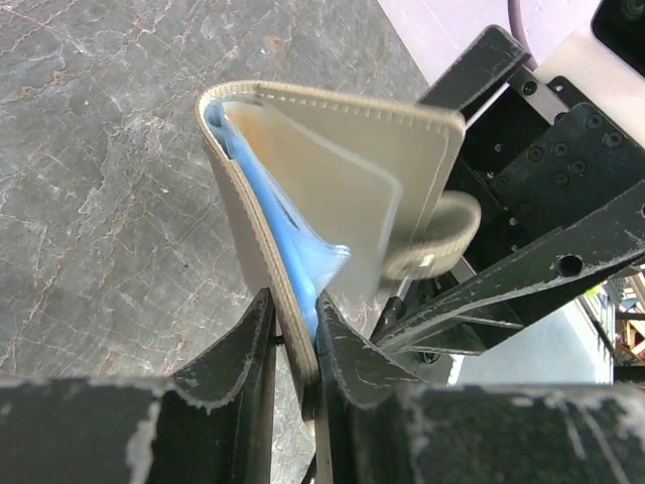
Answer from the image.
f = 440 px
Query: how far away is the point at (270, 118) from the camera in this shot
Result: 0.126 metres
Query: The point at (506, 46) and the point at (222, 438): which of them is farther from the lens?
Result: The point at (506, 46)
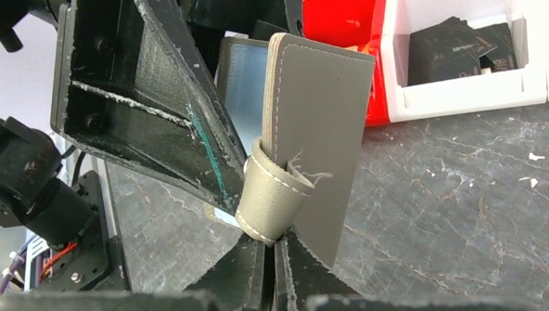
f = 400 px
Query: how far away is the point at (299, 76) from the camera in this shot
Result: 0.114 metres
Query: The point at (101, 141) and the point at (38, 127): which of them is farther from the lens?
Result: The point at (38, 127)
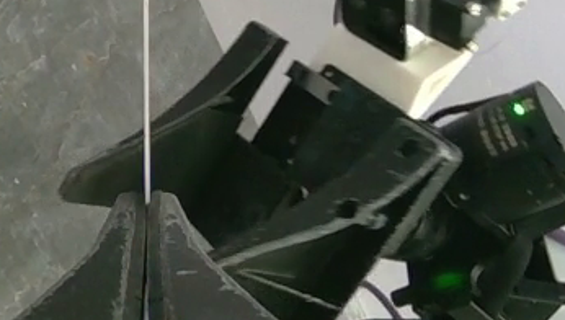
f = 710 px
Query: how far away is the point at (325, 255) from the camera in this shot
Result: 0.282 metres
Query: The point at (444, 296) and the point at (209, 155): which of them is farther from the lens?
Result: The point at (444, 296)
